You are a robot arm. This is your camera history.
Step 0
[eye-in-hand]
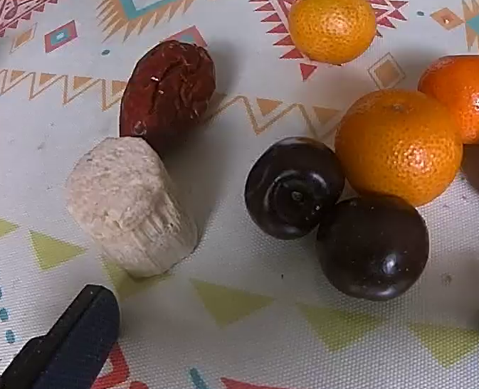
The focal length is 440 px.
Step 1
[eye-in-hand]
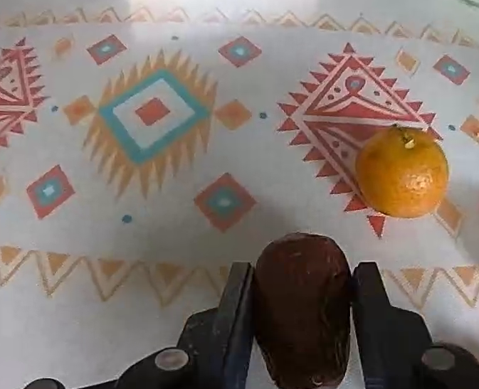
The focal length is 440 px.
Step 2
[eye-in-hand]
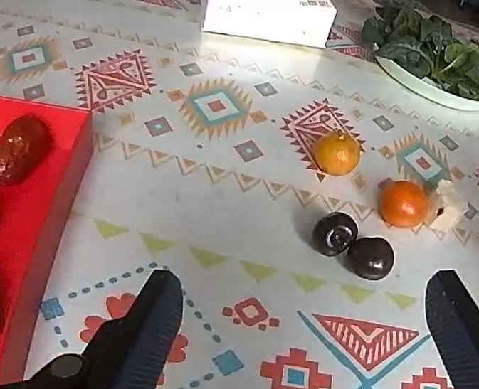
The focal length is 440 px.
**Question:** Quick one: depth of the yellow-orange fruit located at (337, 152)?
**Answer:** 12.2 inches

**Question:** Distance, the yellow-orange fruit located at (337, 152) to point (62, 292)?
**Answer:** 8.1 inches

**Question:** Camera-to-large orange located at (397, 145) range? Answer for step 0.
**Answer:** 4.2 inches

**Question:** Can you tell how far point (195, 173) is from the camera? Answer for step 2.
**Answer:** 11.9 inches

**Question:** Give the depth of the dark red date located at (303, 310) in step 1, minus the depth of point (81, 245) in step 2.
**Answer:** -5.5 inches

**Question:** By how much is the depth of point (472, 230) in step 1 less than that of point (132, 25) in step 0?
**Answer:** 1.7 inches

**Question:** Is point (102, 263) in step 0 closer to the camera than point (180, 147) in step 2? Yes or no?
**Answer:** yes

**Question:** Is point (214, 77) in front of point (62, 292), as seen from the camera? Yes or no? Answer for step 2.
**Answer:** no

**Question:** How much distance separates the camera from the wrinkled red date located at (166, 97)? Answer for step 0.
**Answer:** 5.3 inches

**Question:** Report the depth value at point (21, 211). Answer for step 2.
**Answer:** 9.8 inches

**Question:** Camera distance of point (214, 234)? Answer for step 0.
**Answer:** 5.2 inches

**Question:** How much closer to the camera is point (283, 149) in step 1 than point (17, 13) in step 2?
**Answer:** 9.3 inches

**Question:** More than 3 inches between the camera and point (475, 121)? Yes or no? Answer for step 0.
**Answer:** yes

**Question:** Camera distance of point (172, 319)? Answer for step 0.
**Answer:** 4.7 inches

